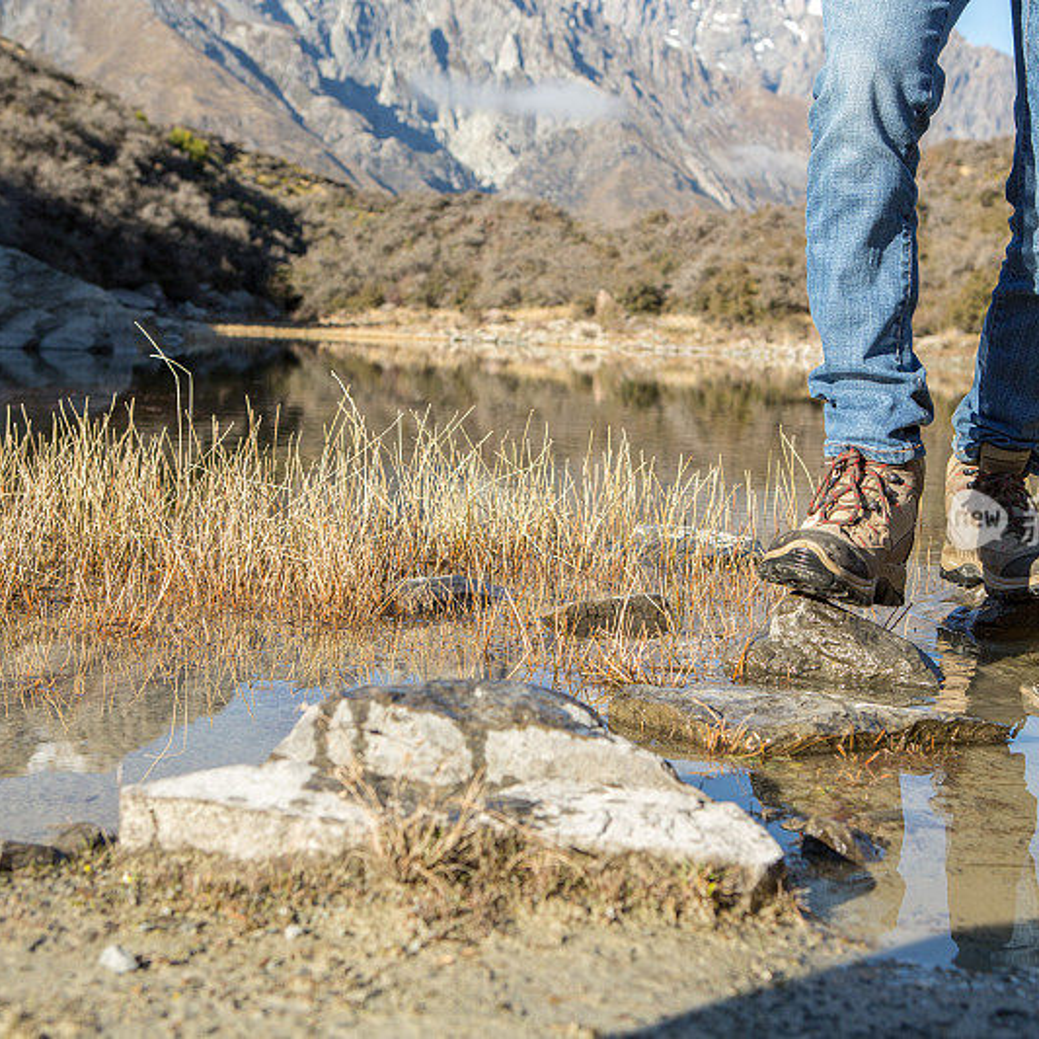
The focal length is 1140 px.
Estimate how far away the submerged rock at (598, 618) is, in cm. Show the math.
Edge pixels: (543, 616), (670, 615)
Physical span ≈ 35.5 cm
Span in the image = √((670 - 543)² + (616 - 615)²) = 127 px
Distance from the camera = focal length × physical span / span in the image = 1140 × 35.5 / 127 = 318.7 cm
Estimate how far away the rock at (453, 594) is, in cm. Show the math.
Edge pixels: (387, 599), (504, 591)
Physical span ≈ 34.4 cm
Span in the image = √((504 - 387)² + (599 - 591)²) = 117 px
Distance from the camera = focal length × physical span / span in the image = 1140 × 34.4 / 117 = 335.2 cm
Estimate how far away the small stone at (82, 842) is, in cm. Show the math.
Edge pixels: (52, 847), (106, 829)
Physical span ≈ 7.5 cm
Span in the image = √((106 - 52)² + (847 - 829)²) = 57 px
Distance from the camera = focal length × physical span / span in the image = 1140 × 7.5 / 57 = 150.0 cm
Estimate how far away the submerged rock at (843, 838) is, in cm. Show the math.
Edge pixels: (798, 835), (883, 848)
Physical span ≈ 12.4 cm
Span in the image = √((883 - 798)² + (848 - 835)²) = 86 px
Distance from the camera = focal length × physical span / span in the image = 1140 × 12.4 / 86 = 164.4 cm
